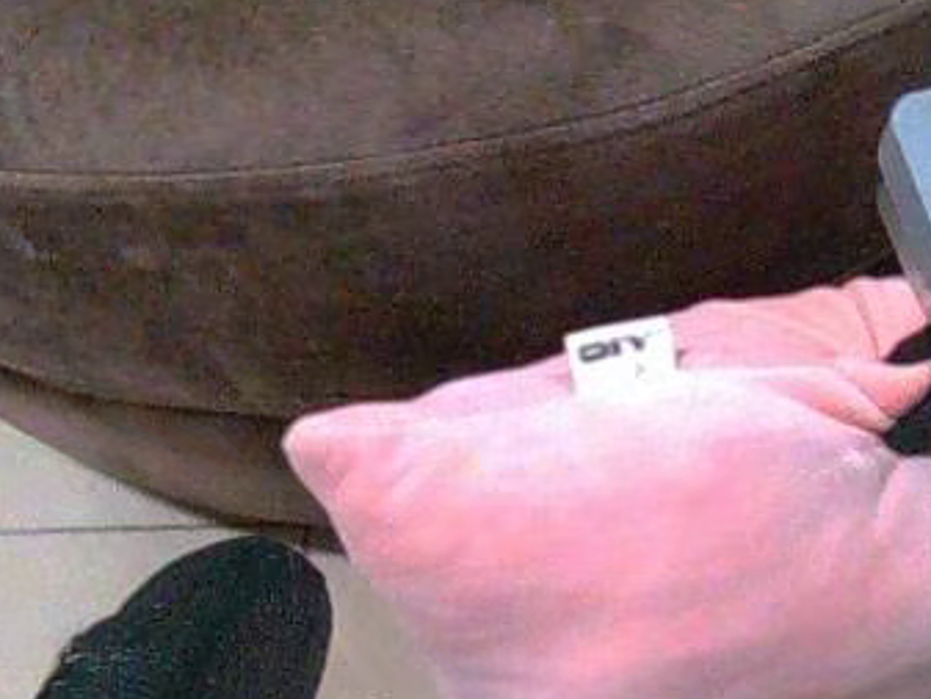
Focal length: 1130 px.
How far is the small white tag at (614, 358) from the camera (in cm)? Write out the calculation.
Physical size ≈ 2.9 cm
Edges: (572, 367), (672, 347)
Apparent size = √((672 − 572)² + (367 − 347)²) = 102 px
Distance = focal length × physical size ÷ apparent size = 1130 × 2.9 ÷ 102 = 32.1 cm
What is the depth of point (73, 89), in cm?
33.4
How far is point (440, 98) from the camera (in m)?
0.326
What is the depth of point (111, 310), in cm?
41.9
